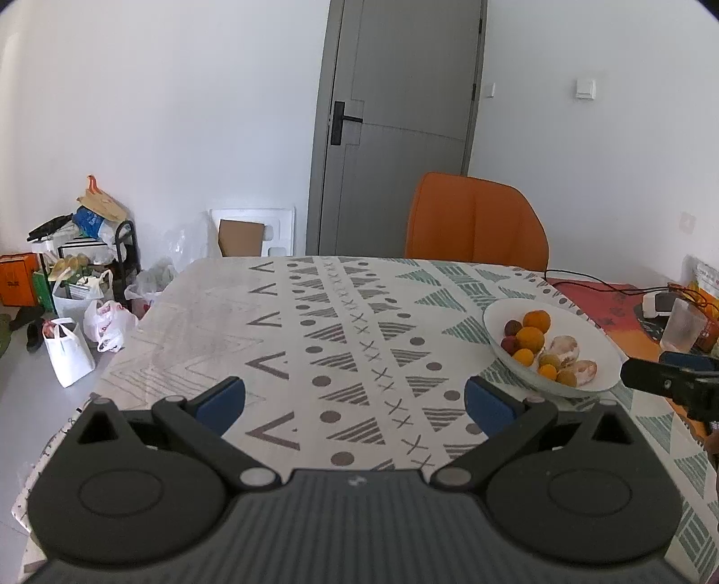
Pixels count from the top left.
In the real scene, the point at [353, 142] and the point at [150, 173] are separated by 1.12 m, point to point.
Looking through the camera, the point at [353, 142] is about 1.62 m away.
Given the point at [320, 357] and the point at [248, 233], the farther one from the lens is the point at [248, 233].
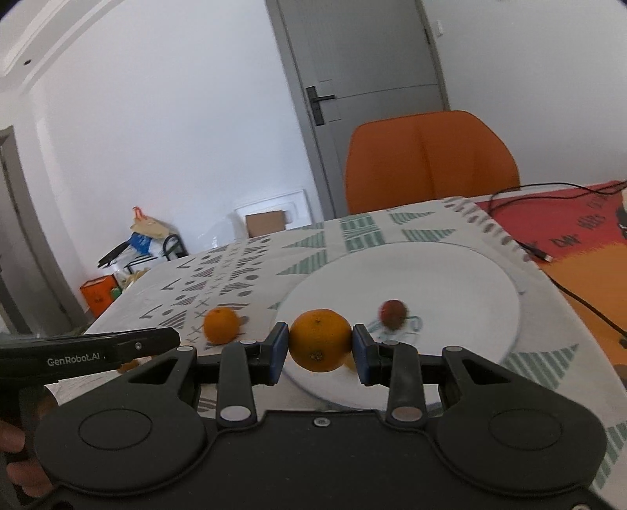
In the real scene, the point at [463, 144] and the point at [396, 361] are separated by 0.79 m, point to point.
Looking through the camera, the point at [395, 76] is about 1.40 m away.
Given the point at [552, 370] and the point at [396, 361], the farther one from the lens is the point at [552, 370].
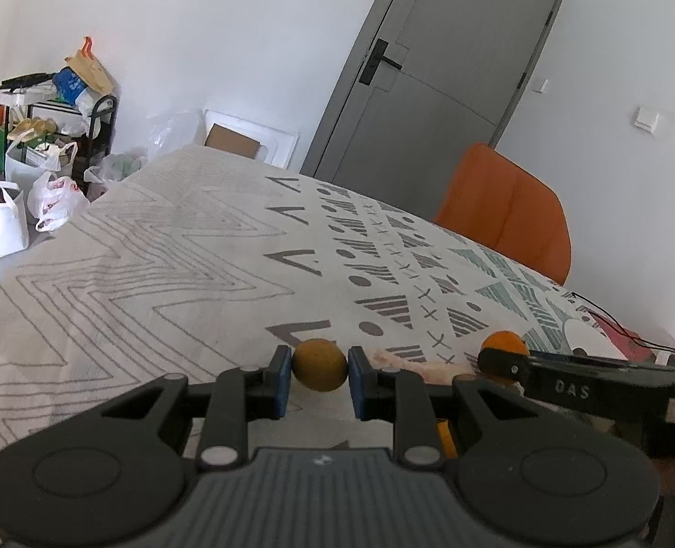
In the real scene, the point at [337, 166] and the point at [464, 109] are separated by 0.73 m, point to point.
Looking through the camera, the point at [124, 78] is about 1.25 m away.
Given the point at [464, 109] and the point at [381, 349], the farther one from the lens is the point at [464, 109].
